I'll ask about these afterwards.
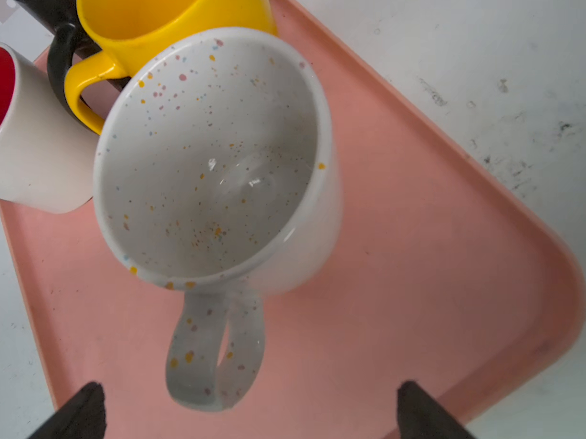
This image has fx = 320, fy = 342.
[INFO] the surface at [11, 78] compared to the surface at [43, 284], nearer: The surface at [11, 78].
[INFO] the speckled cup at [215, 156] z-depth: 7.1 in.
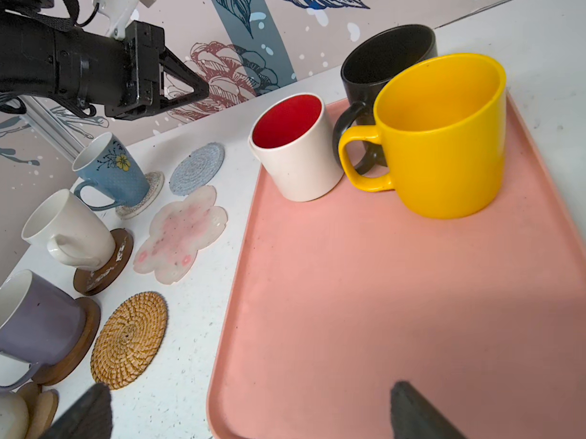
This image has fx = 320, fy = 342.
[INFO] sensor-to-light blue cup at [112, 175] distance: 18.5 in.
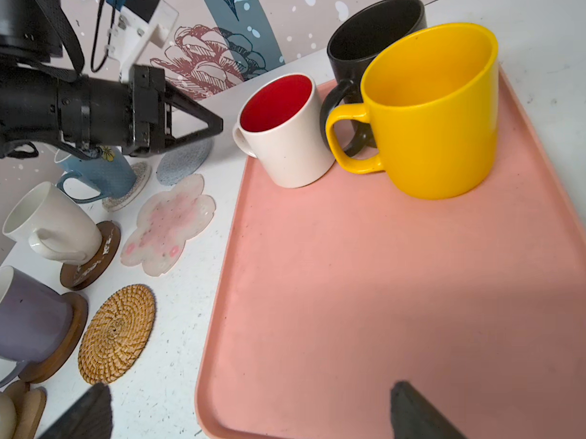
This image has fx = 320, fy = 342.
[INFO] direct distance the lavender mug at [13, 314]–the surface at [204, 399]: 9.4 in.
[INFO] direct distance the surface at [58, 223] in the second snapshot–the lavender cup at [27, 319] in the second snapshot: 4.5 in.
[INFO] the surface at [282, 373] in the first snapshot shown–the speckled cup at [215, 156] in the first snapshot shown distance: 4.6 in.
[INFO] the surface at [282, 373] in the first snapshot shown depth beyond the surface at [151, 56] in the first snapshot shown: 1.8 in.
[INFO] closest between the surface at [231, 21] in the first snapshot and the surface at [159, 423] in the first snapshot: The surface at [231, 21] in the first snapshot.
